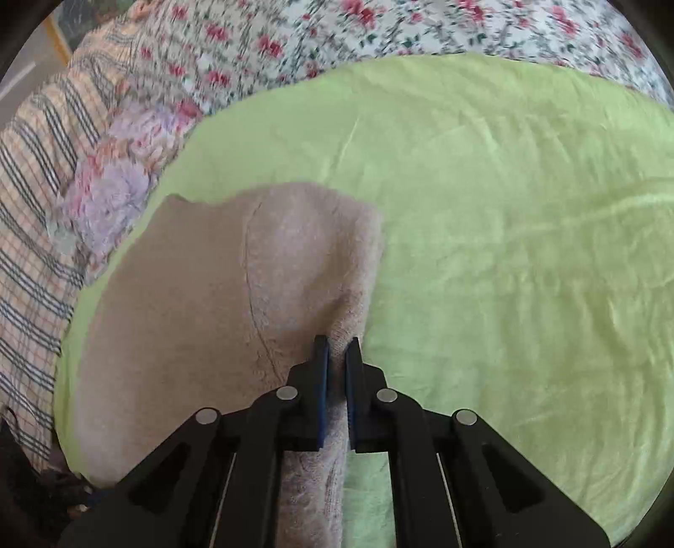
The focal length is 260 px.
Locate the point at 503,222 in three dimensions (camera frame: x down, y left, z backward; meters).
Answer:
(-0.038, -0.112, -0.142)

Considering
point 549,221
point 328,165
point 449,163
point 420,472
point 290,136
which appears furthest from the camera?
point 290,136

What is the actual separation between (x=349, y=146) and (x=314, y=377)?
8.03 inches

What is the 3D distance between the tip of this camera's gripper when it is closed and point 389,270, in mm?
59

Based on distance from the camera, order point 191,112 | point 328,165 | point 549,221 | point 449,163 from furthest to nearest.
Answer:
point 191,112 → point 328,165 → point 449,163 → point 549,221

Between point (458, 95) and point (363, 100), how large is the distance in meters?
0.10

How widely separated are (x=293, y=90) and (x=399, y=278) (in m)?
0.32

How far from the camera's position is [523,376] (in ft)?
0.32

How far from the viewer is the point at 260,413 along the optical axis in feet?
0.22

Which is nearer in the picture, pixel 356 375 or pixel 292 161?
pixel 356 375

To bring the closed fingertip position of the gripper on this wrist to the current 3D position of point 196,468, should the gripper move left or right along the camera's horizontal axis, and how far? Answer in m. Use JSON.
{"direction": "left", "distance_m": 0.036}

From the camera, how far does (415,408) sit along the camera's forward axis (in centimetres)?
6.9

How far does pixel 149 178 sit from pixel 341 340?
1.728 feet

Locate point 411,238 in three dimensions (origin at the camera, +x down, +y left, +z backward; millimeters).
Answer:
(-26, -50, -160)

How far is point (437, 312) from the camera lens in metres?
0.13

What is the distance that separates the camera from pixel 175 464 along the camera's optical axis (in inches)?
1.89

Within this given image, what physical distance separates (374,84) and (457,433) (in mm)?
324

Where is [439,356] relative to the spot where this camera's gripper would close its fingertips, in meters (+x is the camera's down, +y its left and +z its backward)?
(0.003, -0.053, 0.008)

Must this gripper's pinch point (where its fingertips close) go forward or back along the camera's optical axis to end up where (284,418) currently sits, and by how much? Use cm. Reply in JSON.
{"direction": "back", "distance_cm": 6.0}

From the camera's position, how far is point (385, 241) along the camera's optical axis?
0.16 metres

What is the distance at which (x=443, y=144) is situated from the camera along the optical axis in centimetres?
18.1

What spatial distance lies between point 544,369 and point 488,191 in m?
0.12

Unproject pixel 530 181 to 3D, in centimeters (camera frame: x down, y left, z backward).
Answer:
(-7.5, -14.8, -14.3)

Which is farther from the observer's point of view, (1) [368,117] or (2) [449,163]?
(1) [368,117]

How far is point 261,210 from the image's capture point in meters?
0.15

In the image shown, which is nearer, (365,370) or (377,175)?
(365,370)

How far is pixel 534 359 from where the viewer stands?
0.325ft
